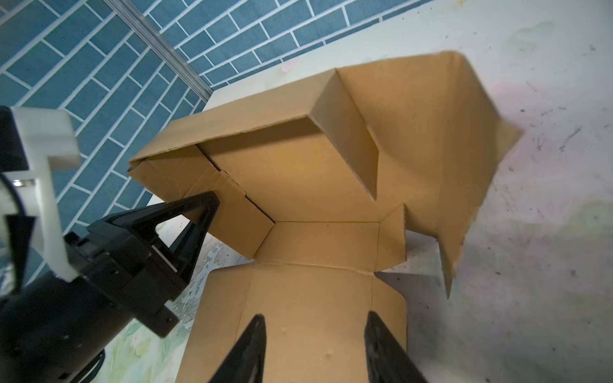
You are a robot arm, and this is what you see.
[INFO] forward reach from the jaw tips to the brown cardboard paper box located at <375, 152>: 7.5 cm
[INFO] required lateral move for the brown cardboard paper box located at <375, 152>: Right
